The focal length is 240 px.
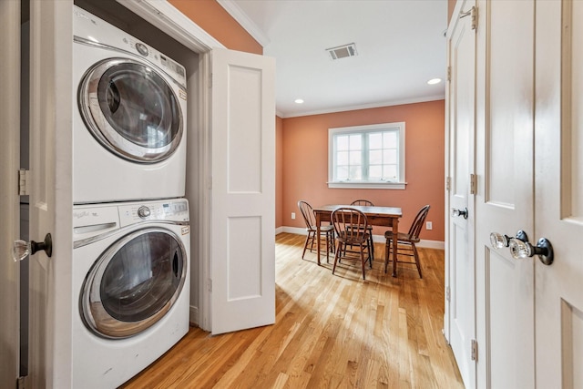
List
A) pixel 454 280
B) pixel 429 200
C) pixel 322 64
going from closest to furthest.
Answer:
pixel 454 280, pixel 322 64, pixel 429 200

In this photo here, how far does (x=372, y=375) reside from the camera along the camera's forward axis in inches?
51.9

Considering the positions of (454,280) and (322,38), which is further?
(322,38)

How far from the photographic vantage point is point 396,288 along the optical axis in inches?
96.2

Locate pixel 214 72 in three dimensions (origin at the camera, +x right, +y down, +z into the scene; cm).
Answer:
(-52, -83, 161)

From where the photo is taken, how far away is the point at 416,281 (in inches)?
103

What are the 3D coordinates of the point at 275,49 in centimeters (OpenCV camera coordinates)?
(-17, -158, 259)

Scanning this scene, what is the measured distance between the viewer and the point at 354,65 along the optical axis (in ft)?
9.63

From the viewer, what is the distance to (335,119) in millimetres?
4633

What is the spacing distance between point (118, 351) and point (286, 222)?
402cm

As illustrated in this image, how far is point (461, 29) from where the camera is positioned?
128 cm

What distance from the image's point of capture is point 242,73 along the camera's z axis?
1679 millimetres

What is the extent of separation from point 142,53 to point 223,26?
792 millimetres

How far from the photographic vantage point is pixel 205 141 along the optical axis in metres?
1.65

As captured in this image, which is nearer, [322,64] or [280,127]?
[322,64]

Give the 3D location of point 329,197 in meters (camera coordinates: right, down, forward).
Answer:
(0.75, 0.05, 4.71)

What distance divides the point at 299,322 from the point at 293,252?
6.14 ft

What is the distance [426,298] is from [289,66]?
299cm

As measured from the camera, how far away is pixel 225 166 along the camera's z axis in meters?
1.64

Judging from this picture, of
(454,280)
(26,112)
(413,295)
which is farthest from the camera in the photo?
(413,295)

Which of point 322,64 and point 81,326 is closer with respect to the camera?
point 81,326

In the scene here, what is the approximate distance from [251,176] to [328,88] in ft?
8.54

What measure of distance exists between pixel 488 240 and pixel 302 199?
4058 mm
